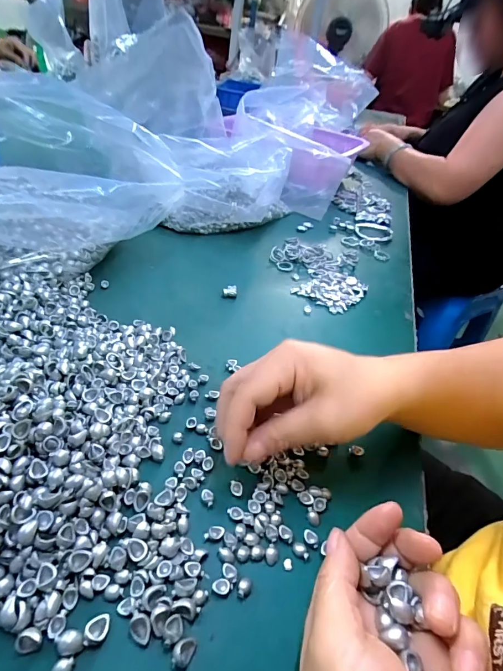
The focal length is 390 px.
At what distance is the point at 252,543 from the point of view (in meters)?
0.233

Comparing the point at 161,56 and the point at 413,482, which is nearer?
the point at 413,482

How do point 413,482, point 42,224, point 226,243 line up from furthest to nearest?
point 226,243, point 42,224, point 413,482

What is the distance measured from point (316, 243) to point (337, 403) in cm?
39.3

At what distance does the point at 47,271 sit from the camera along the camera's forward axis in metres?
0.366

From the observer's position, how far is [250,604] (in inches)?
8.35

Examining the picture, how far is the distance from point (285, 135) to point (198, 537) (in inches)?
23.37

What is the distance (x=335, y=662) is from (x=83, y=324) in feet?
0.996

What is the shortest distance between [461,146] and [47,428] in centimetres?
83.8

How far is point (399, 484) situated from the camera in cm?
28.8

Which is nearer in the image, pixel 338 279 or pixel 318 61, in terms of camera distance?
pixel 338 279

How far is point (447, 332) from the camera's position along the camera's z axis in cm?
107.8

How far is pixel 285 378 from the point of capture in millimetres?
233

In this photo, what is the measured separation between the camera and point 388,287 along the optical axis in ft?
1.640

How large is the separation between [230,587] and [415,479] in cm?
15.8

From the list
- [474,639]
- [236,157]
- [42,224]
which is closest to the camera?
[474,639]

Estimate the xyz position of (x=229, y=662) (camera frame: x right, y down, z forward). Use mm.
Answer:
(-11, 162, 193)

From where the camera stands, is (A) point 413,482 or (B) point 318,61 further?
(B) point 318,61

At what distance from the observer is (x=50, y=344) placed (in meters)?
0.308

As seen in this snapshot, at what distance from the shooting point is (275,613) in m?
0.212

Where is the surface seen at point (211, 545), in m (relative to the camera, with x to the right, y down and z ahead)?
(-0.024, 0.125, 0.230)

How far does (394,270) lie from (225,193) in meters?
0.259

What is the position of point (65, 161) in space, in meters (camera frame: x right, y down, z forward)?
(-0.215, -0.200, 0.428)
